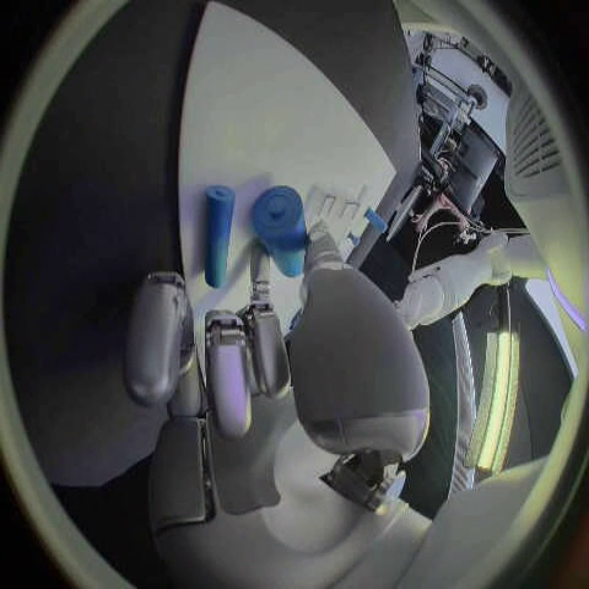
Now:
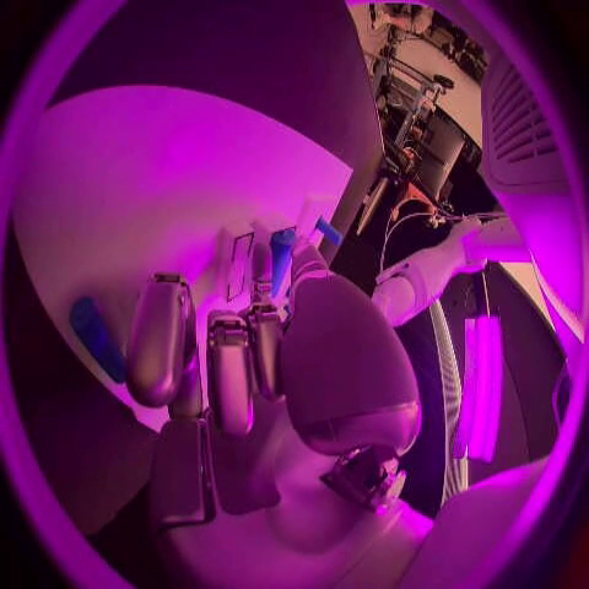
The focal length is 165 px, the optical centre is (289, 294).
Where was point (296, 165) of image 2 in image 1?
[362, 156]
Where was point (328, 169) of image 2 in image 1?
[380, 166]
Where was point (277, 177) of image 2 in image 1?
[351, 162]
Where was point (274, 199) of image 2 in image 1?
[345, 179]
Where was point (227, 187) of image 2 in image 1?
[324, 156]
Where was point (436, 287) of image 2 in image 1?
[463, 293]
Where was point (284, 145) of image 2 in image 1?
[359, 137]
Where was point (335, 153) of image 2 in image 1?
[386, 154]
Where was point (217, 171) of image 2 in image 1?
[322, 141]
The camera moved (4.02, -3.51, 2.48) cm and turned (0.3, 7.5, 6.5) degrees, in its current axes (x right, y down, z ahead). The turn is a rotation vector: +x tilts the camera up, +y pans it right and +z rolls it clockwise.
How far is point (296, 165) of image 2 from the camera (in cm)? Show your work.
In image 1: (362, 156)
Lens distortion: too large to triangulate
Estimated depth ≈ 13.2 cm
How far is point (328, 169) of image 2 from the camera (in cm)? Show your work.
In image 1: (380, 166)
Lens distortion: too large to triangulate
Estimated depth ≈ 18.9 cm
